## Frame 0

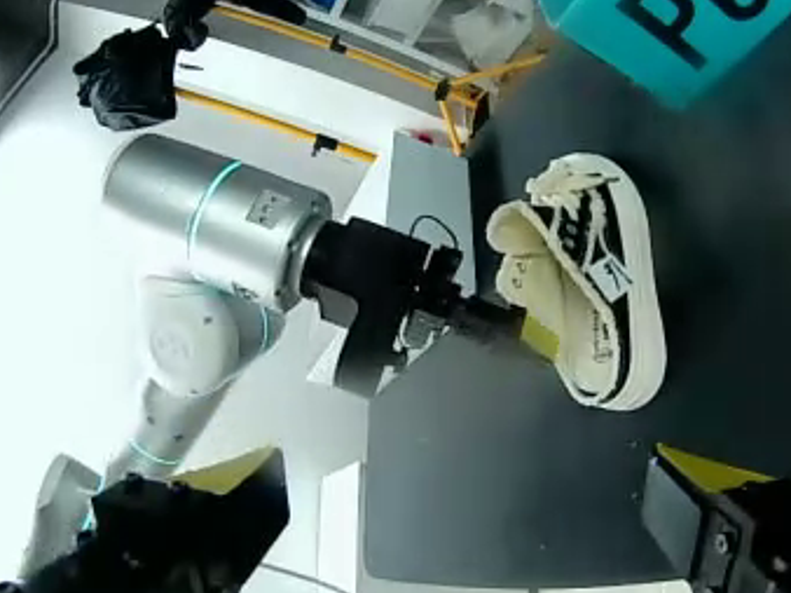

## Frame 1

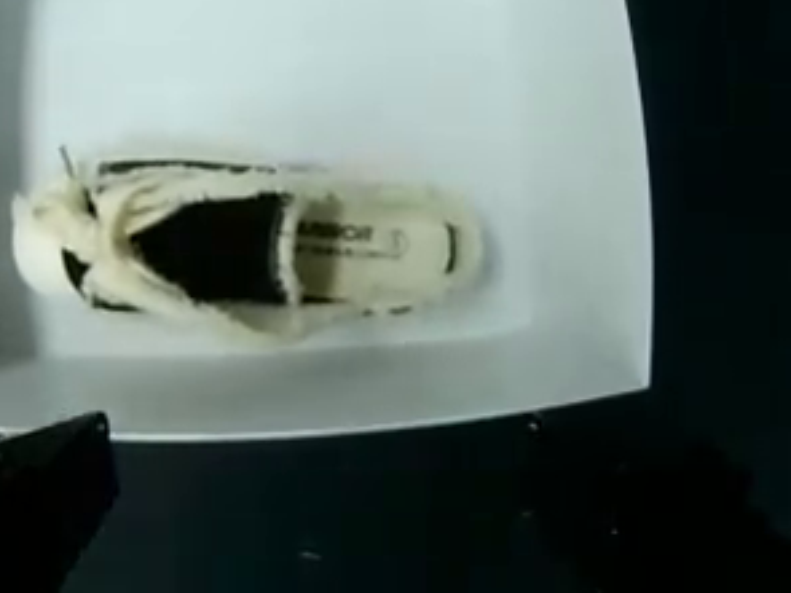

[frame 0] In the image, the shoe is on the right.
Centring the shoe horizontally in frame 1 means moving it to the right.
